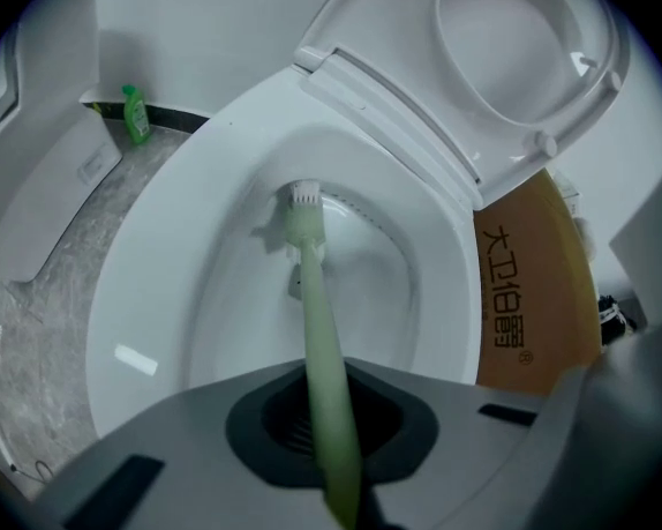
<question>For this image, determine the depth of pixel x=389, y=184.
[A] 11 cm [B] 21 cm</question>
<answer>[B]</answer>
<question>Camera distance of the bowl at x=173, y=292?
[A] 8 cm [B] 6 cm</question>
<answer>[B]</answer>
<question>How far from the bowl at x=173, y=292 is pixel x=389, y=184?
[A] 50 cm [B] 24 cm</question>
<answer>[B]</answer>
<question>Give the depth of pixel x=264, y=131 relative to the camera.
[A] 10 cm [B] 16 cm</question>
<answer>[A]</answer>
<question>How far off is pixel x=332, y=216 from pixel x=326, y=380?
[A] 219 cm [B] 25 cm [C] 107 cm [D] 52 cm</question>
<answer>[B]</answer>
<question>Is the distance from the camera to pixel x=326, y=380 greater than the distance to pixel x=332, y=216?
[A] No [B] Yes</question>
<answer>[A]</answer>
